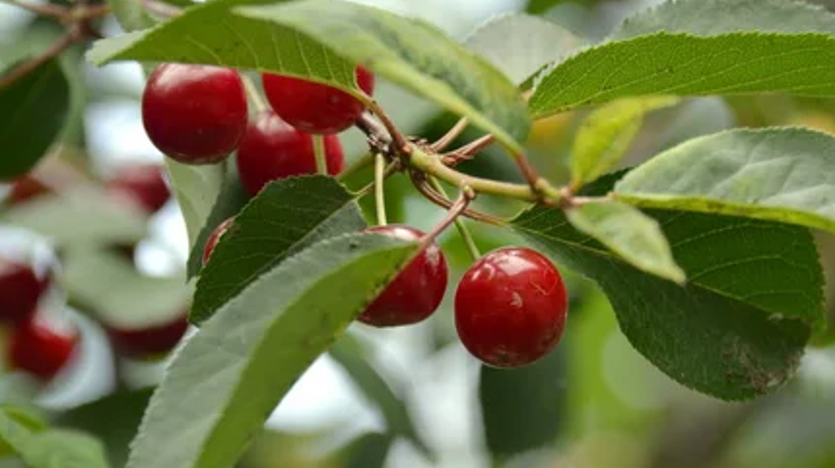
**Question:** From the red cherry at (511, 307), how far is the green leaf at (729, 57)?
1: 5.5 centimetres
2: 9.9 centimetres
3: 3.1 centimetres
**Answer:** 1

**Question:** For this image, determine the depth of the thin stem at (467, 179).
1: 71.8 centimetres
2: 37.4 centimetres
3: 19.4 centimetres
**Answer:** 2

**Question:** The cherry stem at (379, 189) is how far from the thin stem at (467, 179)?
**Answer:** 1.5 centimetres

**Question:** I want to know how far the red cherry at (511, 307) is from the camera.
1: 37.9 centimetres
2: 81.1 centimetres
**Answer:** 1

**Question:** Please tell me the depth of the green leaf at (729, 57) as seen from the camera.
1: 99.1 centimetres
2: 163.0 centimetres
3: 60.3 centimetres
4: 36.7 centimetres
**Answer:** 4

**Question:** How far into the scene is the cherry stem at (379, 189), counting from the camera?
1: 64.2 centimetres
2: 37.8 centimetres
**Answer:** 2

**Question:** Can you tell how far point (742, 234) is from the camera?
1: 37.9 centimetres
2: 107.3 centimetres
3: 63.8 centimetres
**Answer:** 1

